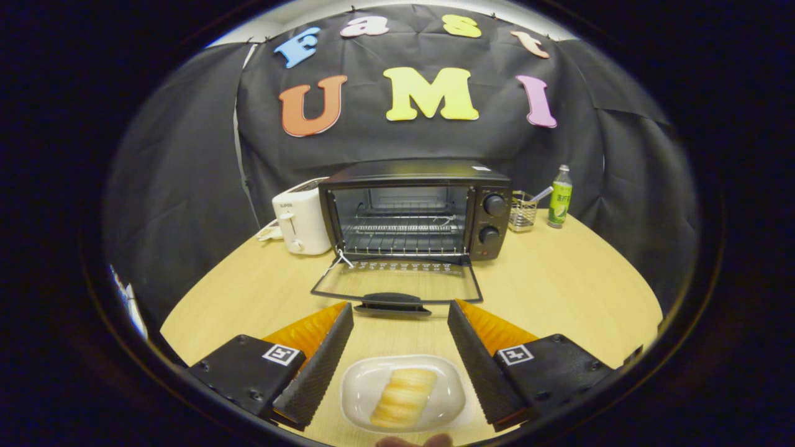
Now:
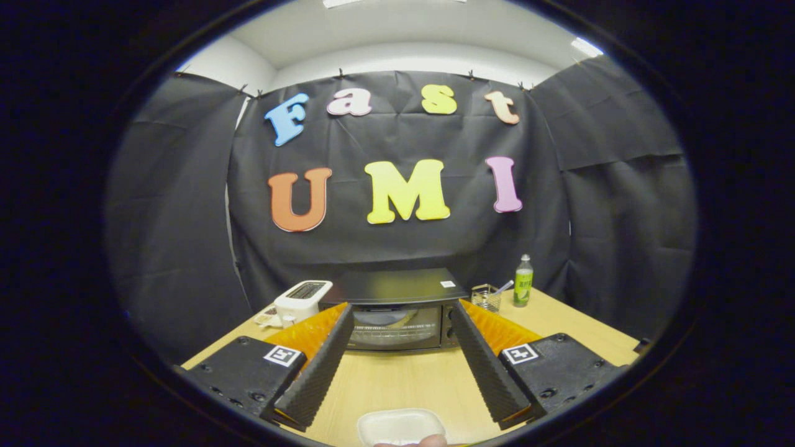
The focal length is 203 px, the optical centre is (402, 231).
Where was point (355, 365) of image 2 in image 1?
[360, 271]
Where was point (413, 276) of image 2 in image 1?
[438, 164]
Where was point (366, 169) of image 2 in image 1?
[385, 73]
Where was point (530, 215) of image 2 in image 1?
[565, 137]
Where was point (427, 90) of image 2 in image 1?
[448, 18]
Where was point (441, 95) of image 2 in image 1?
[463, 23]
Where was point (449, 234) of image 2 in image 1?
[478, 137]
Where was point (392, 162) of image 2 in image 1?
[413, 68]
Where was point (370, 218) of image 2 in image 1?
[389, 115]
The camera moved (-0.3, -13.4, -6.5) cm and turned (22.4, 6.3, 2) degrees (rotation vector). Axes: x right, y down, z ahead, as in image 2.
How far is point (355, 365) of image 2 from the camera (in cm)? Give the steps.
Same point in image 1: (360, 271)
Lens distortion: too large to triangulate
Estimated depth ≈ 36.6 cm
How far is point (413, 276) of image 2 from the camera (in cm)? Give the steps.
Same point in image 1: (438, 164)
Lens distortion: too large to triangulate
Estimated depth ≈ 52.5 cm
